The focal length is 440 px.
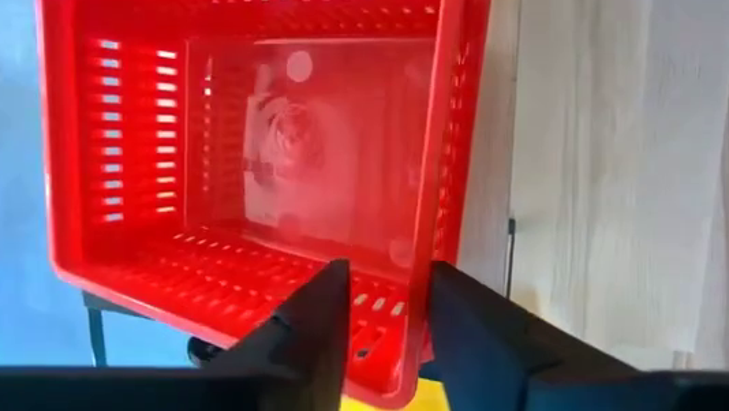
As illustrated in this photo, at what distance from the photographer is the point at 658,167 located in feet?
0.93

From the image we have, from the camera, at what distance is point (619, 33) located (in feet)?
0.92

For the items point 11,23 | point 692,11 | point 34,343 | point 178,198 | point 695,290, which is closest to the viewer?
point 178,198

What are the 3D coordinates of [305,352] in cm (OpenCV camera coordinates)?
(-0.8, 2.1, 6.2)

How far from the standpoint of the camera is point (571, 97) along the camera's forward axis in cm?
29.3

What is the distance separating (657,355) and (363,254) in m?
0.24

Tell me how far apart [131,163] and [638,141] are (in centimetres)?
29.4

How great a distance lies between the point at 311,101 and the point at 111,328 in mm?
1903

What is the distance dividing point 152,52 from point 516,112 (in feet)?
0.75

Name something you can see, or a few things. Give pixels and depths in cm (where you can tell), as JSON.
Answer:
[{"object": "shelf", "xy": [496, 119]}, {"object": "red basket", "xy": [258, 160], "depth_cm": 20.7}]

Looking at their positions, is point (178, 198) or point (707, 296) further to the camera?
point (707, 296)

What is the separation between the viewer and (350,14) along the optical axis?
160mm

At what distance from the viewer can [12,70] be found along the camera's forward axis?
164.4cm

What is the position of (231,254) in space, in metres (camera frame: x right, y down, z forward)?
(-0.058, 0.021, 0.193)

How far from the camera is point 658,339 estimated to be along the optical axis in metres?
0.30

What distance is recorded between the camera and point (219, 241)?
0.20 metres

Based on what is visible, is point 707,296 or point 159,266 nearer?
point 159,266

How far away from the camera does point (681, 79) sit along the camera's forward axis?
272 mm
